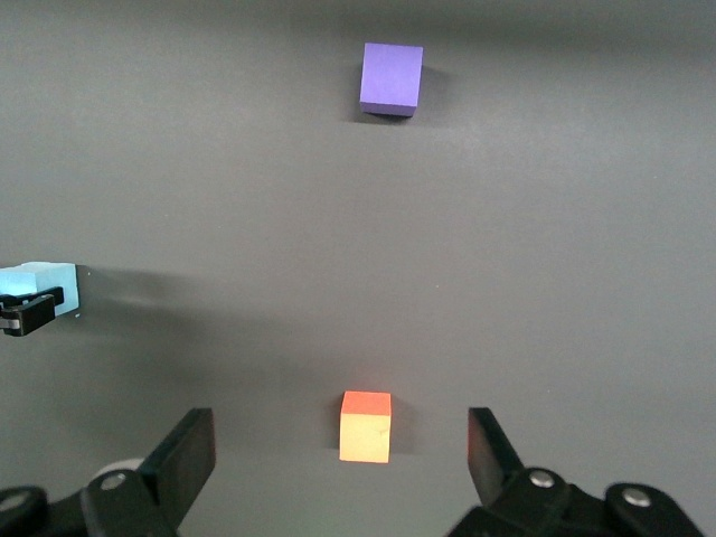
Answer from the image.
Question: Measuring horizontal pixel position from the image's left edge, is the blue block at pixel column 36, row 276 farther from that edge than the purple block at pixel column 392, row 66?
Answer: no

Question: Claim one: the purple block at pixel column 392, row 66 sits left of the blue block at pixel column 36, row 276. Claim two: the purple block at pixel column 392, row 66 sits right of the blue block at pixel column 36, row 276. Which claim is true, the first claim or the second claim?
Answer: the second claim

